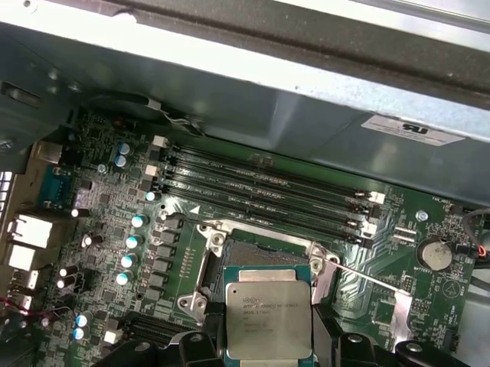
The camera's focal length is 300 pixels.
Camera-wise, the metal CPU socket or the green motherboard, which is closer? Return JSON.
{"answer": "metal CPU socket"}
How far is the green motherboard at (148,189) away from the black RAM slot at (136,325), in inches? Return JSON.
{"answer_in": 3.8}
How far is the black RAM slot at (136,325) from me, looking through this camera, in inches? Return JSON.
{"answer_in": 8.3}
